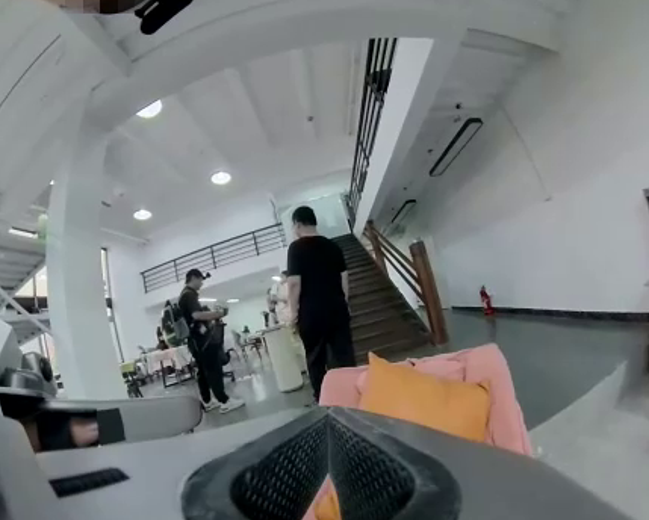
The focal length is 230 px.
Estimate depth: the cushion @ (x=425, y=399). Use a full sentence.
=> The cushion @ (x=425, y=399) has a depth from the camera of 0.49m.
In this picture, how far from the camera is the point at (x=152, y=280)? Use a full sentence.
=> The camera's distance to the point at (x=152, y=280) comes out to 6.49m.
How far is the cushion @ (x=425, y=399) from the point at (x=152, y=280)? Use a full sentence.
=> The real-world distance between the cushion @ (x=425, y=399) and the point at (x=152, y=280) is approximately 8.45m.
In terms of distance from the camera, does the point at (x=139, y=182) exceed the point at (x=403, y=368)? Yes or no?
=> Yes
